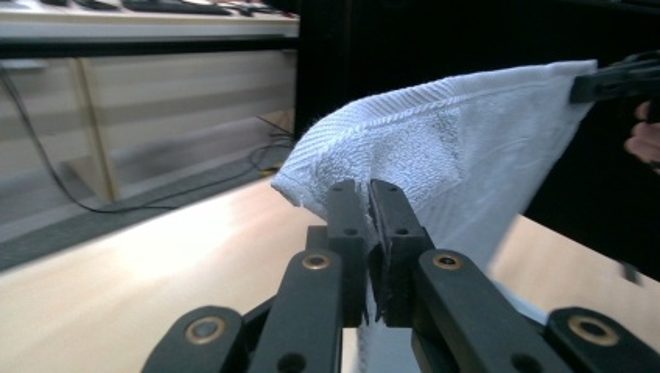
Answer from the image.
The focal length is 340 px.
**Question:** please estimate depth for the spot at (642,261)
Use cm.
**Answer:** The spot at (642,261) has a depth from the camera of 106 centimetres.

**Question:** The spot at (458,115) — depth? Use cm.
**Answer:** The spot at (458,115) is at a depth of 18 centimetres.

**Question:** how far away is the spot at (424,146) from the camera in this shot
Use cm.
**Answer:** Seen from the camera, the spot at (424,146) lies at a depth of 17 centimetres.

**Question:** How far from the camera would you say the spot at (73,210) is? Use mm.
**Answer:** In this image, the depth of the spot at (73,210) is roughly 1329 millimetres.

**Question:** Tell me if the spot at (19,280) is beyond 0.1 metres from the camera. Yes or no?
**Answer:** yes

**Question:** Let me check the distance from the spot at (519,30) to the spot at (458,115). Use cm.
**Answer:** The actual distance between the spot at (519,30) and the spot at (458,115) is close to 113 centimetres.

